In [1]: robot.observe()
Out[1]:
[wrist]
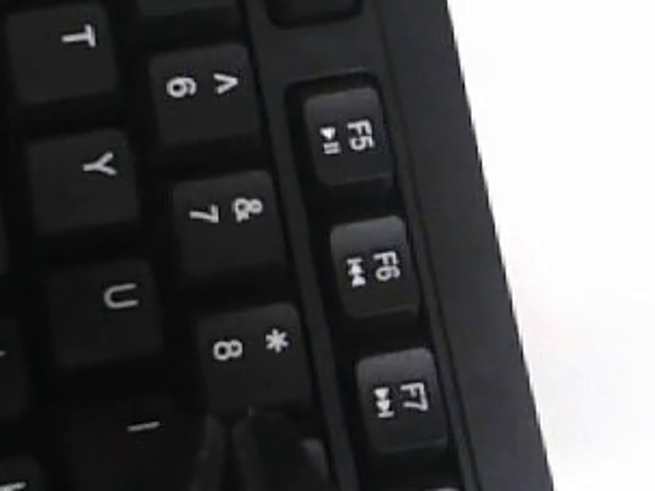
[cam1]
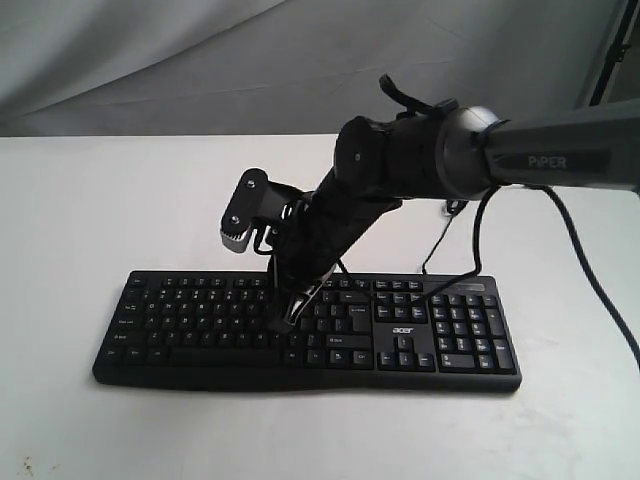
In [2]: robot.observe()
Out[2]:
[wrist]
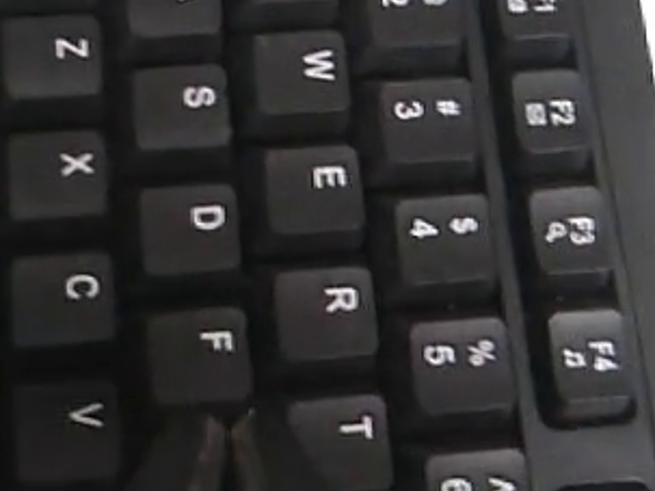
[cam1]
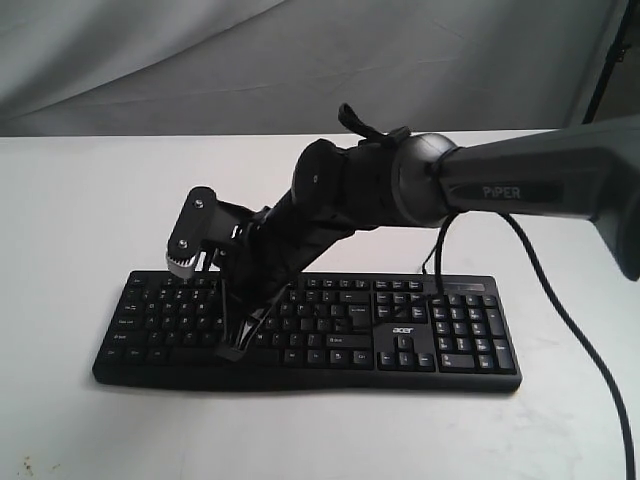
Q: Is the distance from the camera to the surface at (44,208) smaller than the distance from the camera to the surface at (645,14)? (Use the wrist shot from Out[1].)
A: Yes
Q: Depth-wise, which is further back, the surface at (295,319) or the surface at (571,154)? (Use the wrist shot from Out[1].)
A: The surface at (571,154) sits farther back.
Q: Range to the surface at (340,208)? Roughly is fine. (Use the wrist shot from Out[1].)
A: The surface at (340,208) sits about 15 centimetres away.
